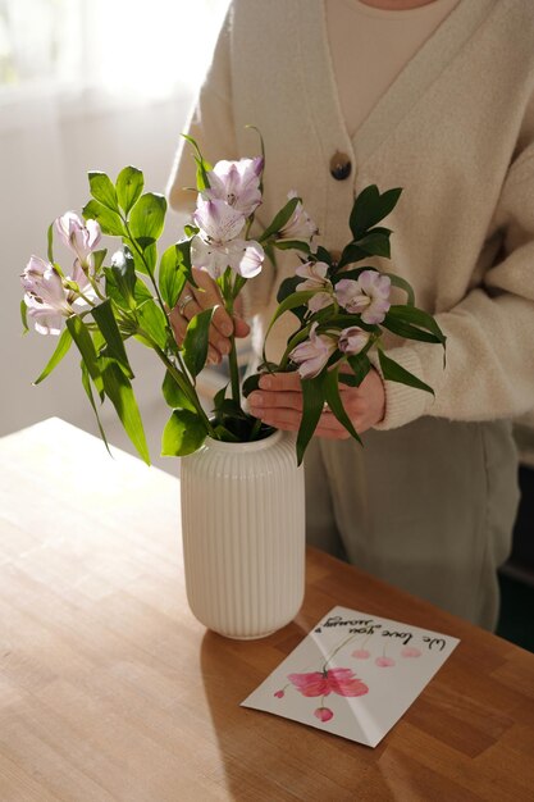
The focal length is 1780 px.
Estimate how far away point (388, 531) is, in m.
2.187
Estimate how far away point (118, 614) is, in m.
1.902
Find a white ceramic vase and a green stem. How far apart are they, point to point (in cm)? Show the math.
White ceramic vase: pixel (245, 534), depth ≈ 177.5 cm
Green stem: pixel (233, 352), depth ≈ 179.6 cm
Offset across the image ≈ 18.2 cm
Depth offset = 179.6 − 177.5 = 2.1 cm
Distance = √(offset across the image² + depth offset²) = √(18.2² + 2.1²) = 18.3 cm
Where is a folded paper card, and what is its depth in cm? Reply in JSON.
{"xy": [352, 674], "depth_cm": 178.9}
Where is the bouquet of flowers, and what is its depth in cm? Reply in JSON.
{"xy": [232, 260], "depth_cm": 163.4}
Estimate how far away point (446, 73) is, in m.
1.986
